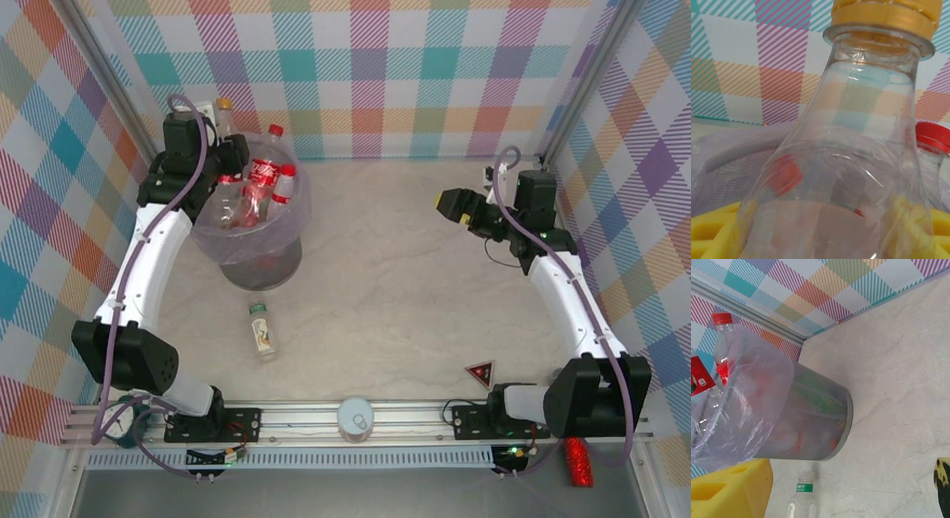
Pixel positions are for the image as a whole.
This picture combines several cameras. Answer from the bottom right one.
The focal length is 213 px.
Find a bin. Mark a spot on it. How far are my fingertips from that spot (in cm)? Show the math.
Where the fingertips would meet: pixel (852, 469), depth ~ 9.3 cm
Bin: pixel (809, 421), depth ~ 43.1 cm
Forward = object depth - fingertip depth = 43.1 - 9.3 = 33.8 cm
Right of the fingertips ~ -8.4 cm
Down from the fingertips ~ 3.0 cm
Distance = sqrt(forward**2 + right**2 + down**2) = sqrt(33.8**2 + (-8.4)**2 + 3.0**2) = 35.0 cm
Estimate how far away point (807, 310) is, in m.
0.735
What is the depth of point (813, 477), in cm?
53.0
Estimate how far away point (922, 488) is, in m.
0.333
